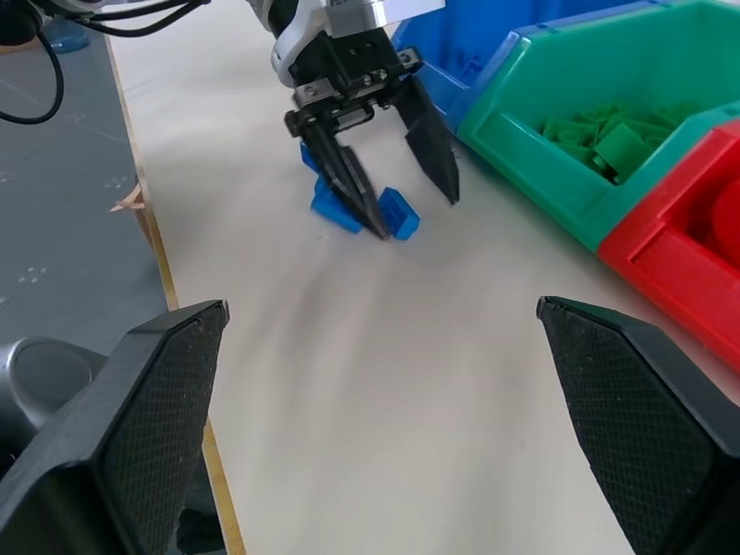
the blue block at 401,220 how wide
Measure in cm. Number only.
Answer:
1.5
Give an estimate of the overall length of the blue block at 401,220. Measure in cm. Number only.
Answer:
2.9
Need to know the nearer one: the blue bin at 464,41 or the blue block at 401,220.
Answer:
blue block
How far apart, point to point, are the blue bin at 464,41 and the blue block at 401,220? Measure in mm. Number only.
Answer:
199
